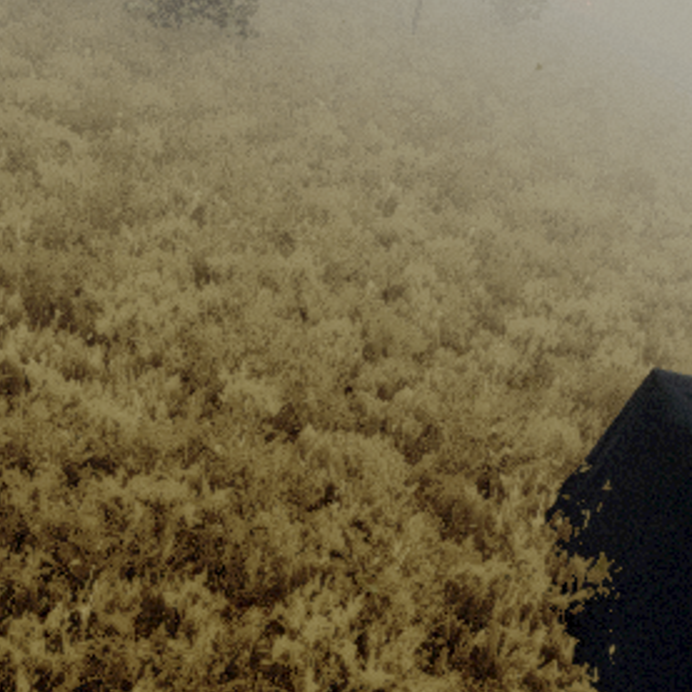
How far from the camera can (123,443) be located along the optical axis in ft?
17.1

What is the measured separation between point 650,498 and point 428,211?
6.15m

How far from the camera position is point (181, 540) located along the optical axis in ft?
16.2

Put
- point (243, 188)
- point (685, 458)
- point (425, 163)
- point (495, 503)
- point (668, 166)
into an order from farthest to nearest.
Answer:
1. point (668, 166)
2. point (425, 163)
3. point (243, 188)
4. point (495, 503)
5. point (685, 458)

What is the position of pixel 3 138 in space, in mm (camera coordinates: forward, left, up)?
(8758, 3355, 2082)

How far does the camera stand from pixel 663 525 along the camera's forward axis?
4320 millimetres

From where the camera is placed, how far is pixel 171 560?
4849mm

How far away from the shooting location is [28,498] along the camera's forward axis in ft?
15.6

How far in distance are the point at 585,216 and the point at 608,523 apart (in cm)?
713

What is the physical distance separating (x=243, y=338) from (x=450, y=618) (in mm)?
2504

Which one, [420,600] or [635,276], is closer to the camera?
[420,600]

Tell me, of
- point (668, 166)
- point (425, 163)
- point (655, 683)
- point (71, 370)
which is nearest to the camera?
point (655, 683)

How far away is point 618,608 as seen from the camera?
440 cm

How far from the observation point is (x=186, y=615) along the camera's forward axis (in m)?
4.29

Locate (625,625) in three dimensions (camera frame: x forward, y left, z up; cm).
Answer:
(427, -158, -157)

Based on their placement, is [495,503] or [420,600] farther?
[495,503]

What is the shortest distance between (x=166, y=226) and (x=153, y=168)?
1.43 metres

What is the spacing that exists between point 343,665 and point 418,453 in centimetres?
240

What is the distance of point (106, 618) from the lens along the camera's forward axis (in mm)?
4183

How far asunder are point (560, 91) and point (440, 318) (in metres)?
14.8

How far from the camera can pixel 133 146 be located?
965cm

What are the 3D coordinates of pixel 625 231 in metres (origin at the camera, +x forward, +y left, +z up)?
(10.97, -4.02, 1.65)

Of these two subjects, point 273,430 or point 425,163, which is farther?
point 425,163
